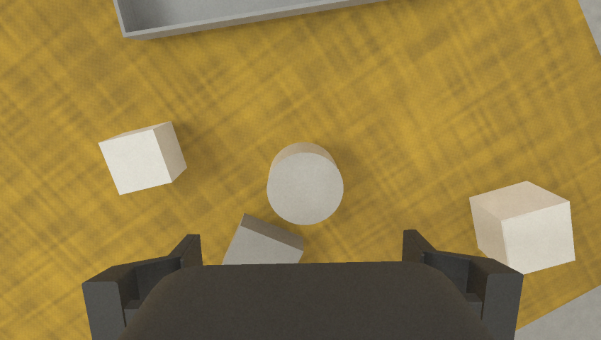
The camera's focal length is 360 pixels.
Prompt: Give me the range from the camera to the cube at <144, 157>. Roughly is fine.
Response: Close to 20 cm.

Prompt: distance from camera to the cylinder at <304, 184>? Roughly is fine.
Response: Approximately 21 cm.

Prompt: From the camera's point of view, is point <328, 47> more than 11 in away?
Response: No

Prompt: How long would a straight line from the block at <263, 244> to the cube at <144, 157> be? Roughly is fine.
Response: Around 9 cm, point to point.

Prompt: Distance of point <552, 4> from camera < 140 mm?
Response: No

